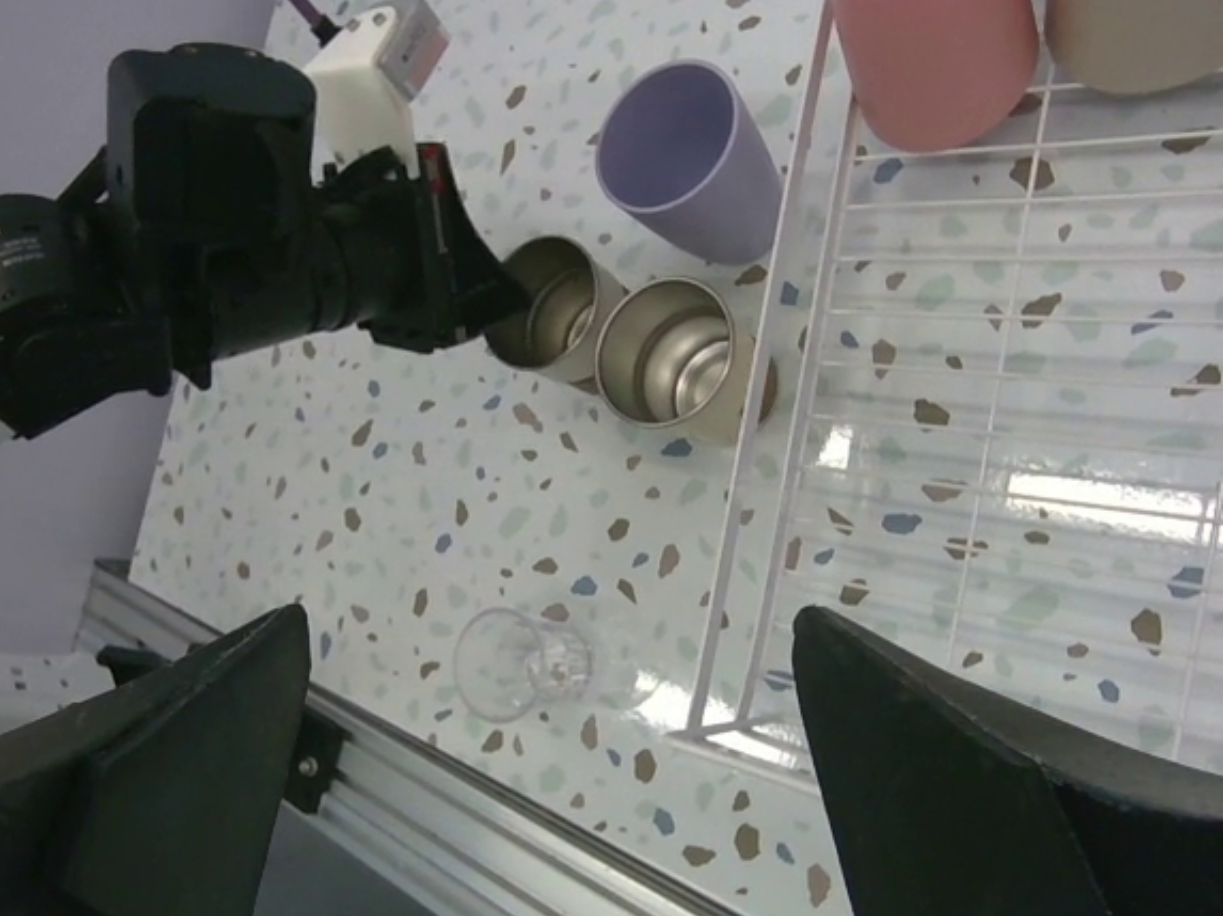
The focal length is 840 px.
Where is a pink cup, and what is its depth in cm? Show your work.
Pixel: (940, 67)
Opposite edges: (850, 74), (1031, 74)
Apparent size = 1031 − 850 = 181 px
True size ≈ 7.9 cm
Distance = focal length × true size / apparent size = 840 × 7.9 / 181 = 36.7 cm
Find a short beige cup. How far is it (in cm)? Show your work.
Pixel: (675, 359)
Opposite edges: (659, 428), (693, 282)
Apparent size = √((693 − 659)² + (428 − 282)²) = 150 px
True size ≈ 8.2 cm
Distance = focal length × true size / apparent size = 840 × 8.2 / 150 = 45.9 cm
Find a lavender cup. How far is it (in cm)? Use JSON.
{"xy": [684, 163], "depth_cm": 46.0}
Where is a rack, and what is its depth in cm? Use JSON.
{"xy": [1002, 494], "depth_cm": 39.9}
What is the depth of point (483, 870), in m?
0.53
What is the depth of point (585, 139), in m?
0.57
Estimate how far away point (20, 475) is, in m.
0.76
